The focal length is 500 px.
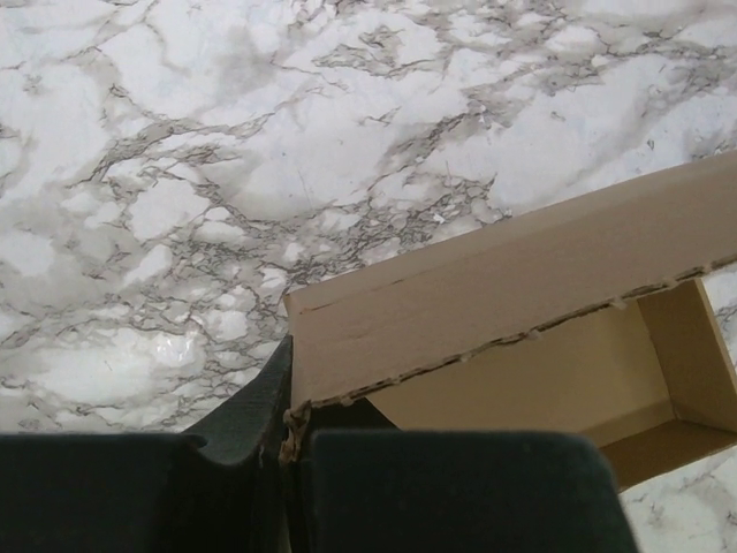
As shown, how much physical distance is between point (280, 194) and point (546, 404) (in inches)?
9.67

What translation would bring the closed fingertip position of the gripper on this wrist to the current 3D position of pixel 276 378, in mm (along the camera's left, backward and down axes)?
(1, 43, 1)

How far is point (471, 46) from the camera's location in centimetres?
39.9

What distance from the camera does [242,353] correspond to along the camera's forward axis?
350 millimetres

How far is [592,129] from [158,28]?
34.4cm

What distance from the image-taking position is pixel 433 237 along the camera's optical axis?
1.249 feet

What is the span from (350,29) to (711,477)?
43.9 cm

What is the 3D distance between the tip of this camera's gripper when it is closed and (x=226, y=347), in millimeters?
220

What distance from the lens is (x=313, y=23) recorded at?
0.38 meters

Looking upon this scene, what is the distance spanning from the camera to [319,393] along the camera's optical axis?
0.10m

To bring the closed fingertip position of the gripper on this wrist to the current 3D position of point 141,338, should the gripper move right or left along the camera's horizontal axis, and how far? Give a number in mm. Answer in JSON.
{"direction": "left", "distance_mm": 143}

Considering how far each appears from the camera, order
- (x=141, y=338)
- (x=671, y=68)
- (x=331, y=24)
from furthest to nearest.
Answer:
(x=671, y=68) → (x=331, y=24) → (x=141, y=338)

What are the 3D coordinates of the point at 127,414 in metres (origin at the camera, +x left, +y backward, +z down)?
(0.169, -0.335, 0.096)

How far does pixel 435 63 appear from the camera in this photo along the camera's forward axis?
39.3cm

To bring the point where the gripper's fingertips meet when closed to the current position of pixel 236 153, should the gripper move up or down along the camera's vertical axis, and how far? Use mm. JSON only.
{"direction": "up", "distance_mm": 111}

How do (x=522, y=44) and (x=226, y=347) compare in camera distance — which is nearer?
(x=226, y=347)

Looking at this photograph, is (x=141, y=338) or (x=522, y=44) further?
(x=522, y=44)

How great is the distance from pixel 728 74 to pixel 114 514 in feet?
1.76

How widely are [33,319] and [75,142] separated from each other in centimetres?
13.1

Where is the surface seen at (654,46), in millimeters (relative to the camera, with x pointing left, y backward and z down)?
(-232, -422, -187)

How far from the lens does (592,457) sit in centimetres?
3.5

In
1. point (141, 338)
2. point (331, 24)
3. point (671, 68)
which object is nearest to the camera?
point (141, 338)

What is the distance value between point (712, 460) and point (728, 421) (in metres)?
0.07

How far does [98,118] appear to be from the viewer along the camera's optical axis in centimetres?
35.1

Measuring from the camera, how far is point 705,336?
13.34 inches

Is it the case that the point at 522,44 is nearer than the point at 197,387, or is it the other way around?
the point at 197,387

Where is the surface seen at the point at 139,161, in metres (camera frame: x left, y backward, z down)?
(0.167, -0.353, -0.084)
